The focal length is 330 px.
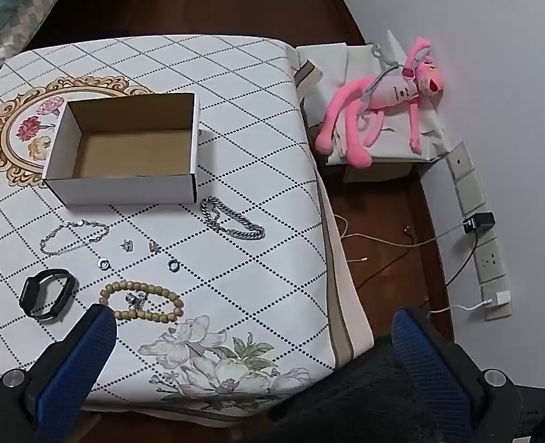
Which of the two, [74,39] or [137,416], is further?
[74,39]

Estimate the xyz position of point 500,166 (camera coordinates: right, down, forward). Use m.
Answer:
(0.514, -0.119, 0.604)

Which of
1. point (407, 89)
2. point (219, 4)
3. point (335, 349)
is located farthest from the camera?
point (219, 4)

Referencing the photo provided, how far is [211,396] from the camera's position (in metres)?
0.321

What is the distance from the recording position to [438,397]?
75 millimetres

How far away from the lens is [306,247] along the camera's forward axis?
39.8cm

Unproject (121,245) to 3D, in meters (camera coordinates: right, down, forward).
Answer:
(-0.177, 0.029, 0.359)

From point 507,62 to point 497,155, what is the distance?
0.701 ft

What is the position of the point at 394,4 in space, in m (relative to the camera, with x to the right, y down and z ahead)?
(0.434, -0.745, 0.902)

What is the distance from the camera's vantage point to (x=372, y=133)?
0.809 m

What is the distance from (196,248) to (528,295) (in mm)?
663

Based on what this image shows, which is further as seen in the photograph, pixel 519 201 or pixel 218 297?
pixel 519 201

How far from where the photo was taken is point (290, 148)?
45.1cm

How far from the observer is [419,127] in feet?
2.724

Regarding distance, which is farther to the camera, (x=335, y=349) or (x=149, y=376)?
(x=335, y=349)

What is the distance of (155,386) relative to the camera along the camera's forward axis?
1.010 ft

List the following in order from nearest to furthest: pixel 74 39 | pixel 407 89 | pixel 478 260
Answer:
pixel 478 260, pixel 407 89, pixel 74 39

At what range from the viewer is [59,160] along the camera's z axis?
337mm

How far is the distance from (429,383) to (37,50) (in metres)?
0.740

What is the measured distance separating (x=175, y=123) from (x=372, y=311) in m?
0.690

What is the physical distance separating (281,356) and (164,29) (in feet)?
4.277

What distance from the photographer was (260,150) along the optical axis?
1.455ft

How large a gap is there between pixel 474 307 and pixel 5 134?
3.421 feet
